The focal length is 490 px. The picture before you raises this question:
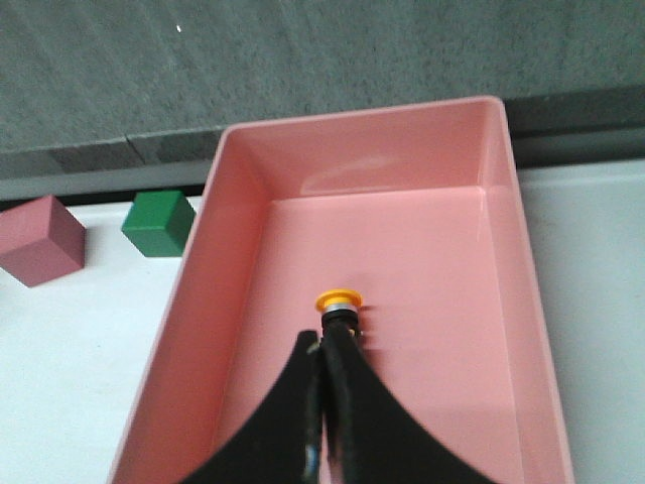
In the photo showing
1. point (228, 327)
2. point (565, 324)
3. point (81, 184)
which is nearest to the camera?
point (565, 324)

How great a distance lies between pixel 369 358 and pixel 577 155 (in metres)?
0.27

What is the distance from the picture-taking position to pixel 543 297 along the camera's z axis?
39.4 cm

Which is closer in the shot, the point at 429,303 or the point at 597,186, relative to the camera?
the point at 429,303

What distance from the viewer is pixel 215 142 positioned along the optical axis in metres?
0.48

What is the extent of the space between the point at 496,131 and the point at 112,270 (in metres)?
0.39

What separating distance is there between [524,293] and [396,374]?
11.7cm

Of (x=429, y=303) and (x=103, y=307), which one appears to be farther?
(x=103, y=307)

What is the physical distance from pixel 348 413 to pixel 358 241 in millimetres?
387

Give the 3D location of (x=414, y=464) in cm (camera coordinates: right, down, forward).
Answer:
(1.2, 3.0, 6.3)

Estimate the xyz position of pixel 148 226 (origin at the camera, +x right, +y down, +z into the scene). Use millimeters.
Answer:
(-161, -4, 470)

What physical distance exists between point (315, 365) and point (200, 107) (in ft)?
1.45

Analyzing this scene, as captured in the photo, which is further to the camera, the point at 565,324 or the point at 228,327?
the point at 228,327

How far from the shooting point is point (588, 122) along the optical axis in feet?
1.38

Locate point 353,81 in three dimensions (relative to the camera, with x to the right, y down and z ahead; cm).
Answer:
(3.2, -13.9, 46.4)

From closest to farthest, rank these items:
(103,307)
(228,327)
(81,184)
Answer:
(228,327) → (103,307) → (81,184)

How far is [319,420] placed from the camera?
0.08 m

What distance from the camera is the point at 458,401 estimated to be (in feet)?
1.17

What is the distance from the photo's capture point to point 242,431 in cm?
7.3

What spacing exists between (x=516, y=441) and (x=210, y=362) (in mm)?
223

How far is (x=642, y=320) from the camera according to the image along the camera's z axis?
0.37 meters

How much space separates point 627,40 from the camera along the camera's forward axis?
0.42 m

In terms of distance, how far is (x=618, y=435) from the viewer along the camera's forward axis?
326 mm
